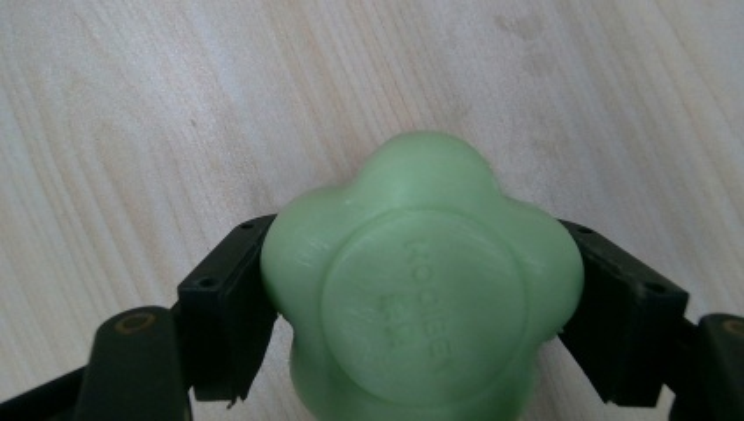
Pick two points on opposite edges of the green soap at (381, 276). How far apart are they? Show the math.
Real size ≈ 5.9 cm
Edge pixels: (264, 276), (581, 276)
Size in the image = 581 - 264 = 317 px
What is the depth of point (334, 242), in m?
0.064
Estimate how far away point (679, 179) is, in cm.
10.2
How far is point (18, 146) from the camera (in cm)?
10.3
